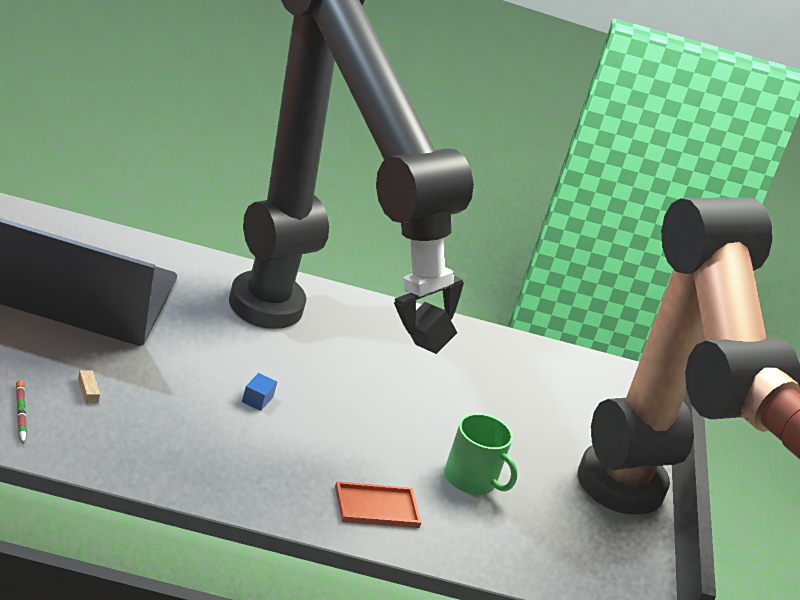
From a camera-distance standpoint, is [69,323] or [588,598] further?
[69,323]

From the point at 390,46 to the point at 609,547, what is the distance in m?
3.05

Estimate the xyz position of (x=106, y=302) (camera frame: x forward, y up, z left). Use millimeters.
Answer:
(2905, -4, 441)

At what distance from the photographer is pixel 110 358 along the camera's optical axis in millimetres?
2928

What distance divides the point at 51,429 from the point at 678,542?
93.6cm

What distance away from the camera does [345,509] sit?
9.085 ft

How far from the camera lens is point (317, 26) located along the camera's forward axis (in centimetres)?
286.9

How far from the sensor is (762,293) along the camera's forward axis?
197.89 inches

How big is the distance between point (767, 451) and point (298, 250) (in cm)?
177.1

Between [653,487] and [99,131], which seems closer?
[653,487]

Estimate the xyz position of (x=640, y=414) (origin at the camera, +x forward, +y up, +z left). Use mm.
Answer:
(2866, -170, -357)

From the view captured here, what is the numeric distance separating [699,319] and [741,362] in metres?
0.20

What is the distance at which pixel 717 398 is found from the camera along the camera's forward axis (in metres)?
2.59

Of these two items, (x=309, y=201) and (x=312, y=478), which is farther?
(x=309, y=201)

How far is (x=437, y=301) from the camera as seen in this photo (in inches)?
181.50

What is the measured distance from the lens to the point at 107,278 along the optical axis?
285.9 centimetres

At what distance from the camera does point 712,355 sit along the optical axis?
2.60m
